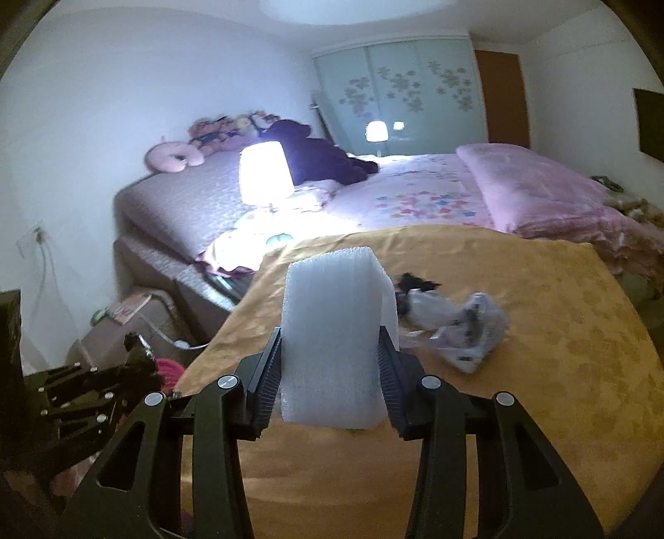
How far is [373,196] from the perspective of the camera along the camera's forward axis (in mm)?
1151

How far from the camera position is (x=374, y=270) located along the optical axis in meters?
0.12

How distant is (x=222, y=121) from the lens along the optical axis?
1398 millimetres

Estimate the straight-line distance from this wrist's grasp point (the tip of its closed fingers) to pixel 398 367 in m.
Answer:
0.05

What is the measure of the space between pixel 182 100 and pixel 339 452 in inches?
72.00

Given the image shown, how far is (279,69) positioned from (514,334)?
3021mm

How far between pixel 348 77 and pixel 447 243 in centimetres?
359.9

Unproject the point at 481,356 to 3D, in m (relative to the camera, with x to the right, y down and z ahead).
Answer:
(0.130, 0.072, 0.184)

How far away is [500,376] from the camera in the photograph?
7.22 inches

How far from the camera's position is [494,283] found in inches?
11.25

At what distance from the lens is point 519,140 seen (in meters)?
2.60

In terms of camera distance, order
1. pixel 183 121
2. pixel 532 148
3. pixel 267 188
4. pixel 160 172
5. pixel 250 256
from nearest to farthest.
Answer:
pixel 267 188
pixel 250 256
pixel 160 172
pixel 183 121
pixel 532 148

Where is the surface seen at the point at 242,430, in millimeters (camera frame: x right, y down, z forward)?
(-25, 46, 61)

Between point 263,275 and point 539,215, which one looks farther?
point 539,215

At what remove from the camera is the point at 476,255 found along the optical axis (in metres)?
0.35

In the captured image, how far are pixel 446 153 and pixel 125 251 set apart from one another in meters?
3.60

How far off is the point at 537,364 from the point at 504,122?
3.89 metres

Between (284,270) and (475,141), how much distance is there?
354.6 centimetres

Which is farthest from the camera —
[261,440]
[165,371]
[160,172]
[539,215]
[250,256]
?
[160,172]

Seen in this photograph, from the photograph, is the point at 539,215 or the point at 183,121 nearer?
the point at 539,215

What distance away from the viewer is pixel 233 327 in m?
0.31

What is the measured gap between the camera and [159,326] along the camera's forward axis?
82.2 centimetres

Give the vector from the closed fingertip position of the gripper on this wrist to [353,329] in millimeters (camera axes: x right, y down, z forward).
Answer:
(9, -12, -22)

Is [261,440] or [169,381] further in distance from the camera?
[169,381]

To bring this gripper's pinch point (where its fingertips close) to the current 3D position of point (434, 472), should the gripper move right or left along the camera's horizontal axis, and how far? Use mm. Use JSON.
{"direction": "right", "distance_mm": 22}

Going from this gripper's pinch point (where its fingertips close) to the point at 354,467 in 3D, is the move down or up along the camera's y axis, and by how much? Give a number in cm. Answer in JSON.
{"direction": "down", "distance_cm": 11.0}

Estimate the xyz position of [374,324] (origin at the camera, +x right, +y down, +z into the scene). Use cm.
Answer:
(1.9, 2.2, 10.8)
